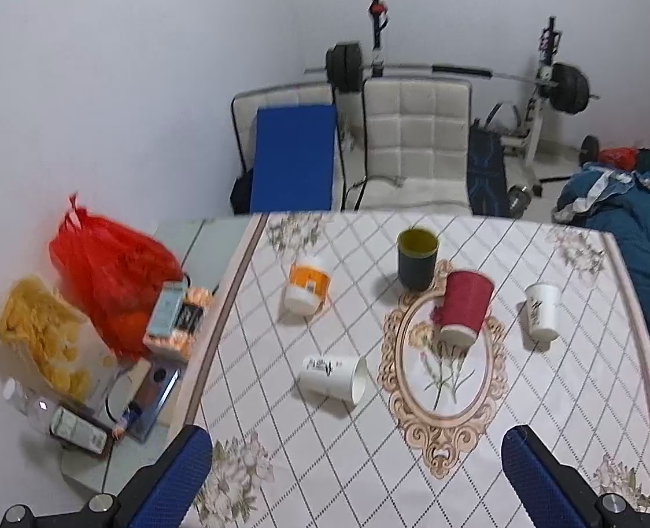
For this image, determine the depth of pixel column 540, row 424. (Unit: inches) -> Around 16.9in.
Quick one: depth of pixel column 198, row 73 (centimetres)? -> Its depth is about 100.1cm.
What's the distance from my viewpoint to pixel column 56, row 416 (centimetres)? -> Somewhere near 39.8cm.
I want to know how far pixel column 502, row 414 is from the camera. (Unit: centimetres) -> 45.4cm.
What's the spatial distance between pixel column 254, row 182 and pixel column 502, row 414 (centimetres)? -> About 108.4cm.
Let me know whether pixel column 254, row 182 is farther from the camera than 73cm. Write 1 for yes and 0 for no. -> 1
